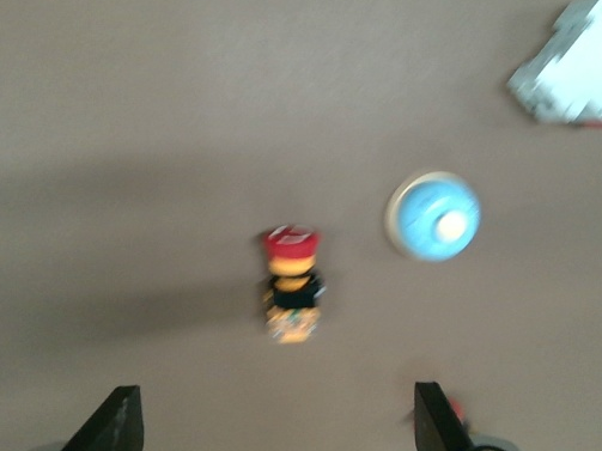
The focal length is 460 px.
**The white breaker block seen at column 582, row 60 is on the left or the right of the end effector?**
Right.

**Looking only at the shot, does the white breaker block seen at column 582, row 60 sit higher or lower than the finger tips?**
Higher.

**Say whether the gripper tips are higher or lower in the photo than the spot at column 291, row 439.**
Higher.

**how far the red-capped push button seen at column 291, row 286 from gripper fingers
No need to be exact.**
About 16 cm.

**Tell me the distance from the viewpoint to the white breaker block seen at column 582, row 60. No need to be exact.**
About 31 cm.

